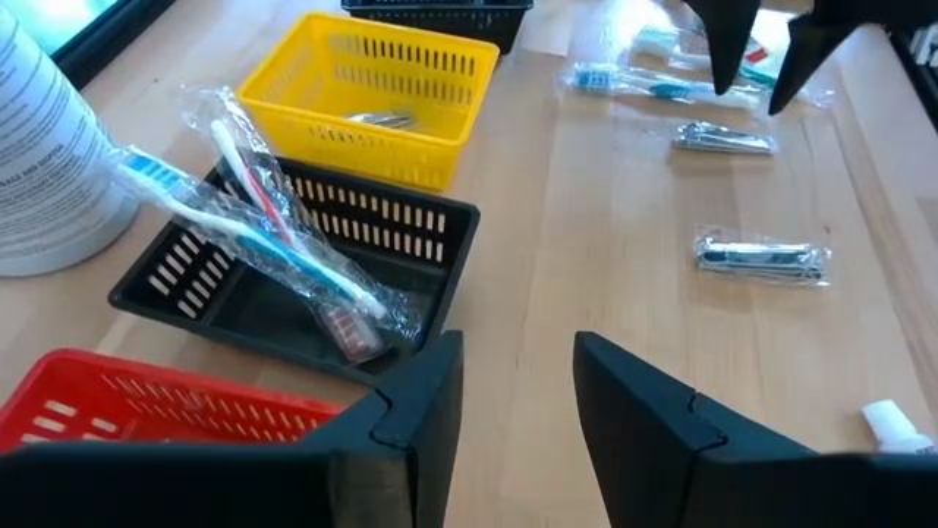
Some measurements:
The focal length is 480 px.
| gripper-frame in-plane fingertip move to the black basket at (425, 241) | Left by 4.0 cm; down by 2.7 cm |
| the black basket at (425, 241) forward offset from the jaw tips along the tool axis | 17.9 cm |
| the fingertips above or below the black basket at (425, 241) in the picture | Below |
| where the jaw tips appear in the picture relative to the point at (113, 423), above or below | Above |
